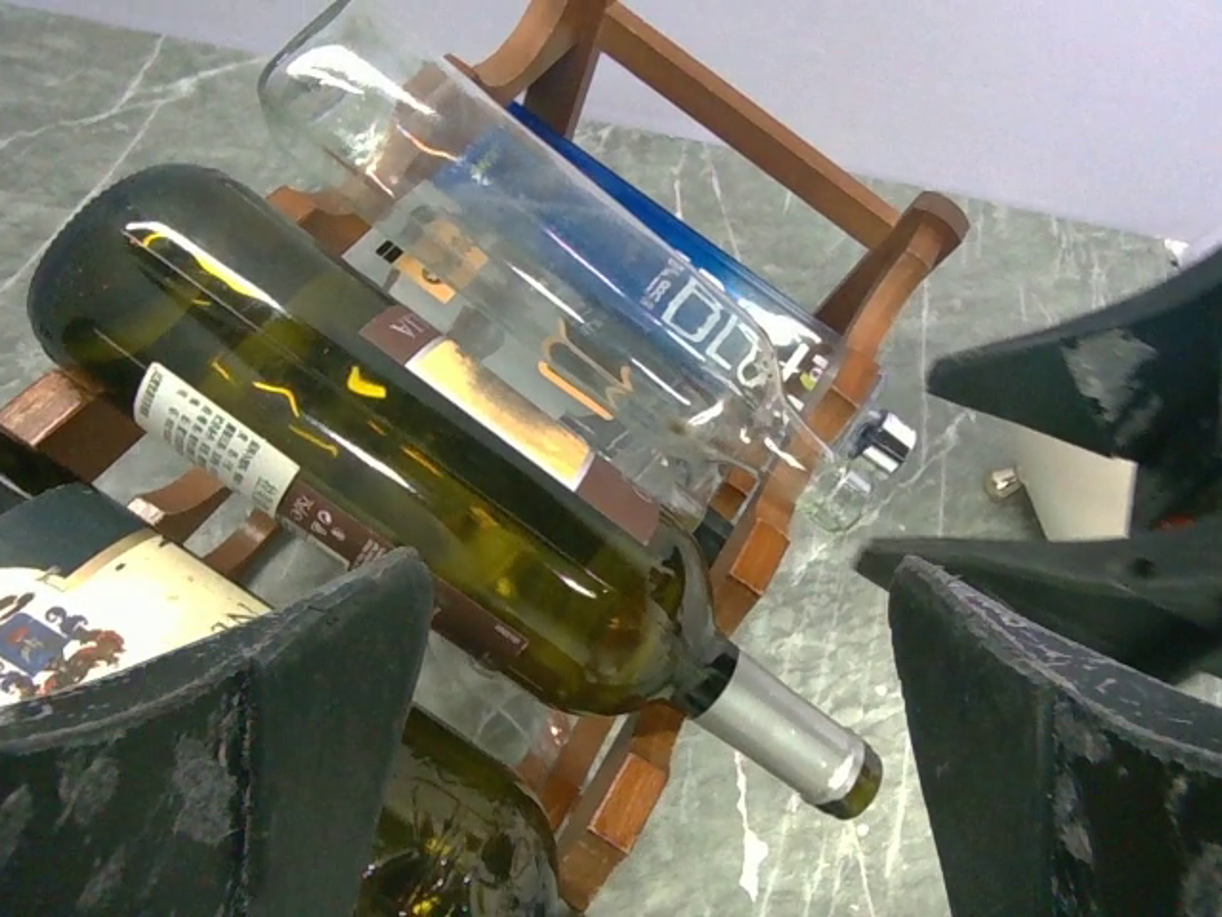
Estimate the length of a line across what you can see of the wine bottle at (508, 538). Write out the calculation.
Physical size ~ 28.7 cm
Edges: (74, 218), (867, 803)
Size in the image = sqrt((867 - 74)**2 + (803 - 218)**2) = 985 px
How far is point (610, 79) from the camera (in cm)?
67.2
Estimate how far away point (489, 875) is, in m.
0.211
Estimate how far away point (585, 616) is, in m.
0.235
